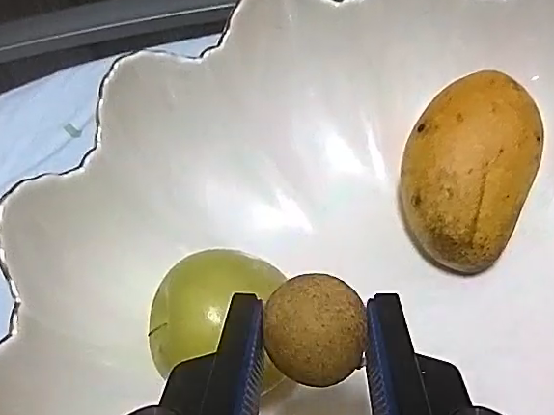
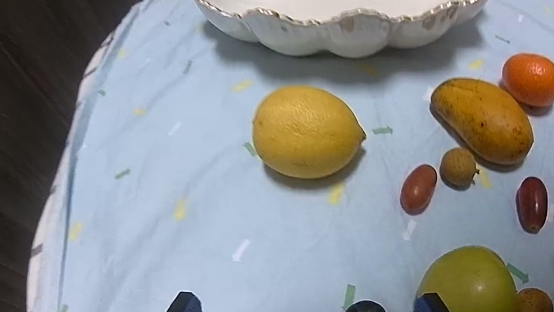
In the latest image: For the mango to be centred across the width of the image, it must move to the left.
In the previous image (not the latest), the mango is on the right.
